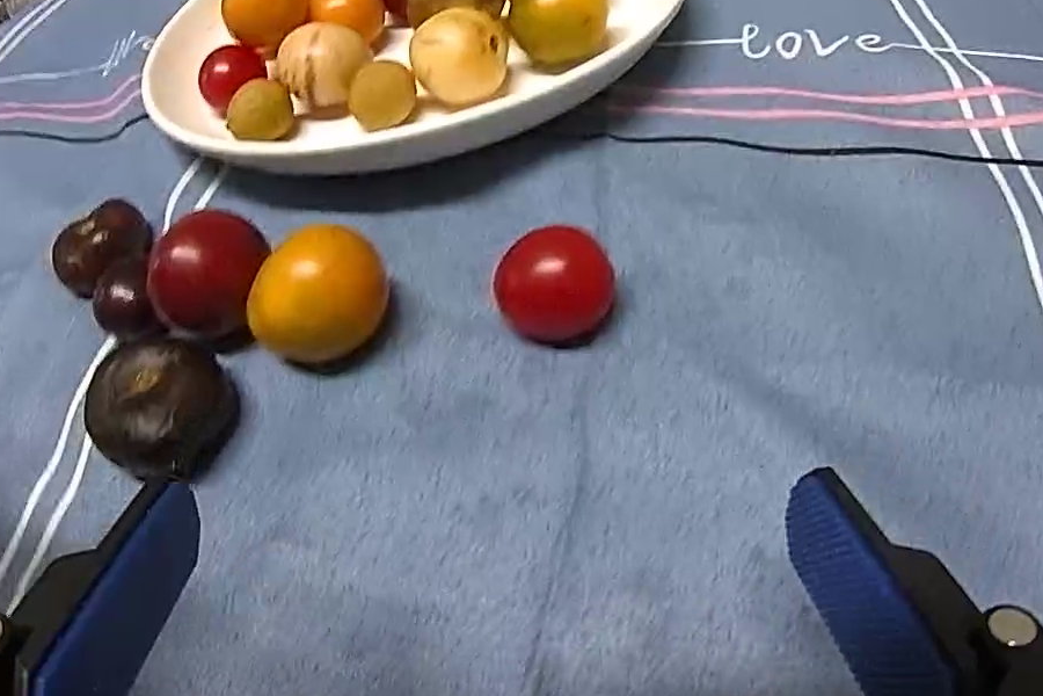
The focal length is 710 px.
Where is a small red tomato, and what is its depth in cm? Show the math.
Position in the image: (554, 280)
Edge pixels: (524, 235), (585, 337)
Size in the image = sqrt((585 - 524)^2 + (337 - 235)^2) = 119 px
Real size ≈ 3.1 cm
Distance from the camera = focal length * real size / size in the image = 710 * 3.1 / 119 = 18.5 cm
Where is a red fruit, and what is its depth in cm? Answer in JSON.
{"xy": [201, 269], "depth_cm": 19.6}
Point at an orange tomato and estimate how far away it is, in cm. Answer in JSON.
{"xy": [264, 2], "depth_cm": 27.4}
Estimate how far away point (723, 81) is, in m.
0.262
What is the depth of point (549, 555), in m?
0.152
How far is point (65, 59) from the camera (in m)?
0.413
